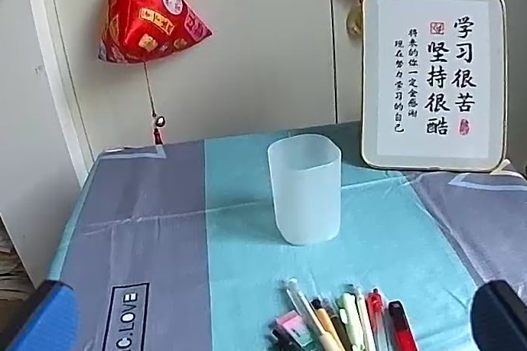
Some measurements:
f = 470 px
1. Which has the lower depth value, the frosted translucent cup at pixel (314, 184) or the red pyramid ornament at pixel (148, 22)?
frosted translucent cup
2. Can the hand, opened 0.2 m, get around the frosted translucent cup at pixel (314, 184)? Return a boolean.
True
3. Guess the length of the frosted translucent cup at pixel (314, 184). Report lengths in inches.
4.6
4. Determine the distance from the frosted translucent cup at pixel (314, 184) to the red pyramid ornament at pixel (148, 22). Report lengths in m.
0.411
